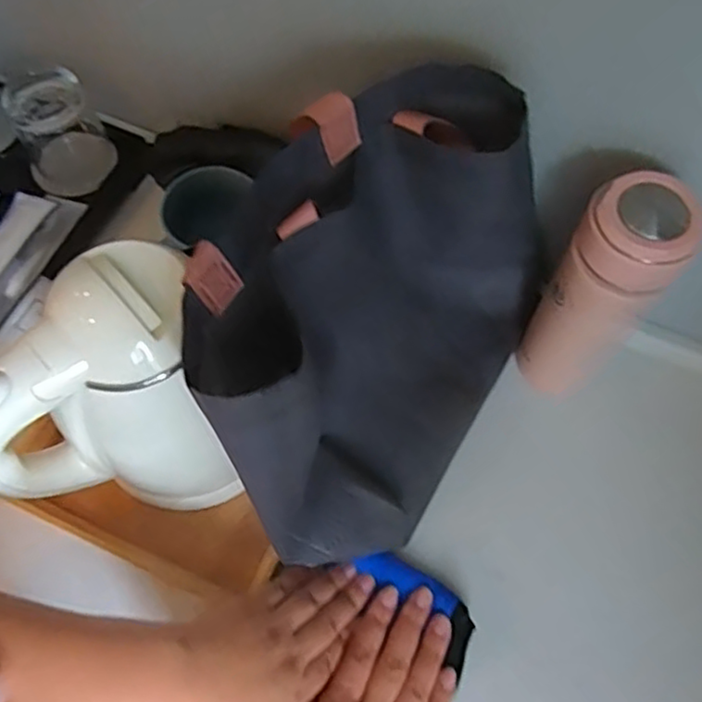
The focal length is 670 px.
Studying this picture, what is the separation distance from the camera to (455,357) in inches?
21.15

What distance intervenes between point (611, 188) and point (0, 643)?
401 mm

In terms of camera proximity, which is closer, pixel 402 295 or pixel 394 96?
pixel 394 96

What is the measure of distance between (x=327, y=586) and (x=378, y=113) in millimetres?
316

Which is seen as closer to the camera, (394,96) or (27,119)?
(394,96)

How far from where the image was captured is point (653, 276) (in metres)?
0.399

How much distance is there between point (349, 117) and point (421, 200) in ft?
0.303

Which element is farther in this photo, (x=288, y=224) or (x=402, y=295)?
(x=402, y=295)

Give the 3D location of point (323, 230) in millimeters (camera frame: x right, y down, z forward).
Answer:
(-16, -70, 389)

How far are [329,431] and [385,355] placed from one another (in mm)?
77

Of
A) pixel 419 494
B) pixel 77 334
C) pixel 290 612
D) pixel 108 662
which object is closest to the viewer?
pixel 108 662

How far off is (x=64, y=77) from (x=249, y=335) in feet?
1.225

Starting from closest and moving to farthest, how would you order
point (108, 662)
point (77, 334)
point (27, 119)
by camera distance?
point (108, 662) → point (77, 334) → point (27, 119)

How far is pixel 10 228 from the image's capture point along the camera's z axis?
0.605m

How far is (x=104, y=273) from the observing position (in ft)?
1.298

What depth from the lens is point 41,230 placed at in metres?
0.598

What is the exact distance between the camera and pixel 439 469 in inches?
20.49

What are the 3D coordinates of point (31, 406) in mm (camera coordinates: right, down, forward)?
(-172, 30, 362)

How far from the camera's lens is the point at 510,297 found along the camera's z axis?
556 millimetres

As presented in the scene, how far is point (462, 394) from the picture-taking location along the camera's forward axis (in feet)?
1.768

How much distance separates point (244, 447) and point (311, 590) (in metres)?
0.175

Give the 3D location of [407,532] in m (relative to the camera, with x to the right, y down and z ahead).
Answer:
(0.041, 0.132, 0.489)

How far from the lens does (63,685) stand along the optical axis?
0.315m
